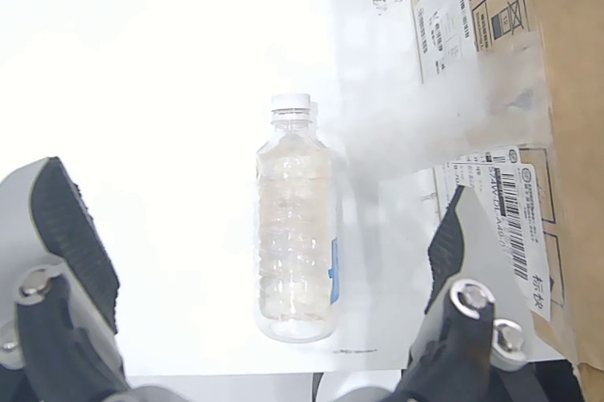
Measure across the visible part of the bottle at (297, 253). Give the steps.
True span ≈ 18.0 cm
Opposite edges: (297, 342), (298, 94)
Span in pixels = √((298 − 297)² + (342 − 94)²) = 248 px
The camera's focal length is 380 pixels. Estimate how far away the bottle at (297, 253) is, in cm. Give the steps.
Distance = focal length × true span / span in pixels = 380 × 18.0 / 248 = 27.6 cm
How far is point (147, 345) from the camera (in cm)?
34.2
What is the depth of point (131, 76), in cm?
33.0
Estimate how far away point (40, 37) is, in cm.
33.5
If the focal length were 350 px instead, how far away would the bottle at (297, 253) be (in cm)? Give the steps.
Distance = focal length × true span / span in pixels = 350 × 18.0 / 248 = 25.4 cm
